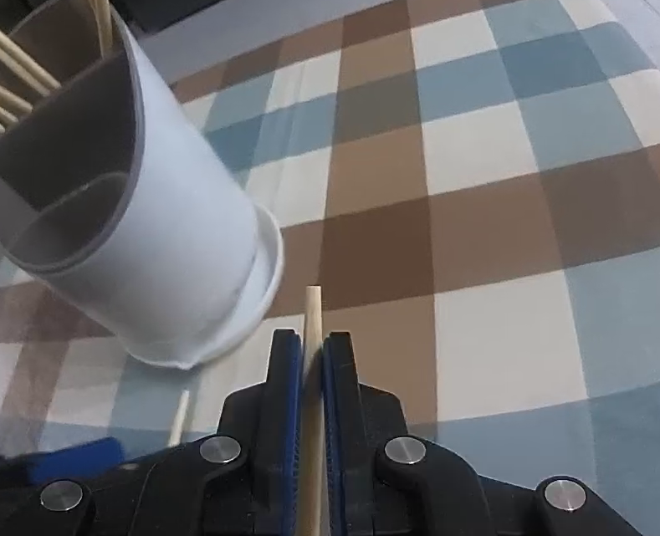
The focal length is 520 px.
Ranking the surface at (x=1, y=197) and the surface at (x=5, y=17) by depth, the farther comes out as the surface at (x=5, y=17).
Comparing how far the surface at (x=86, y=201) and the surface at (x=268, y=492) are from the camera, the nearer is the surface at (x=268, y=492).
The surface at (x=86, y=201) lies at a distance from the surface at (x=266, y=234) of about 106 millimeters.
